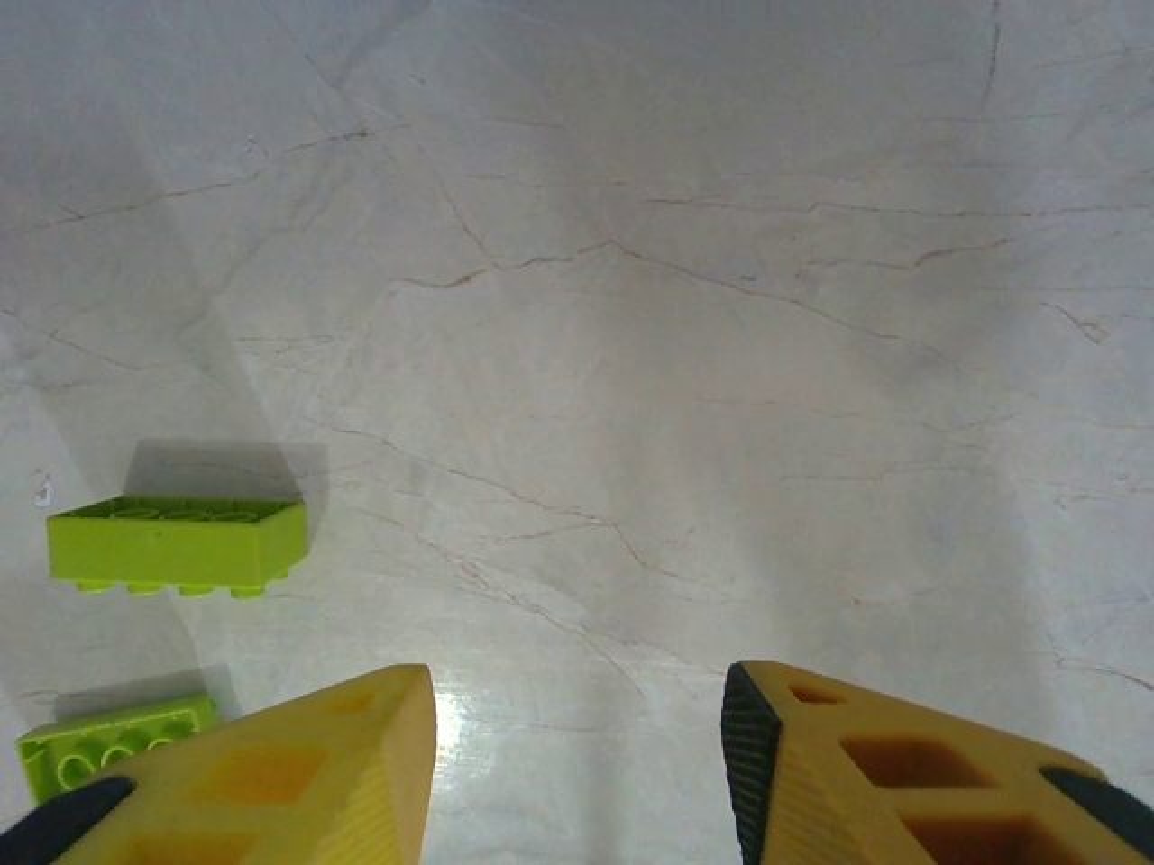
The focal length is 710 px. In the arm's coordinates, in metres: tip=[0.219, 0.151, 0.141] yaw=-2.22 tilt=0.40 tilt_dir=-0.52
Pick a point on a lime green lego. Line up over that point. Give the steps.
Lime green lego: pixel (141, 541)
Going straight down, the gripper lands at: (600, 520)
Offset right in the image ≈ -0.130 m
Offset up in the image ≈ -0.001 m
Image right, in the arm's axes = (cos(yaw), sin(yaw)) = (cos(-2.22), sin(-2.22)) = (-0.605, -0.797)
Image up, in the arm's axes = (-sin(yaw), cos(yaw)) = (0.797, -0.605)
Move = offset right · image right + offset up · image up = -0.130 · (-0.605, -0.797) + (-0.001) · (0.797, -0.605) = (0.078, 0.104) m
Target = tip + move = (0.219, 0.151) + (0.078, 0.104) = (0.297, 0.255) m
Length of the move = √(0.078² + 0.104²) = 0.130 m
Lined up already (within 0.02 m)? 0.130 ≥ 0.02, so no
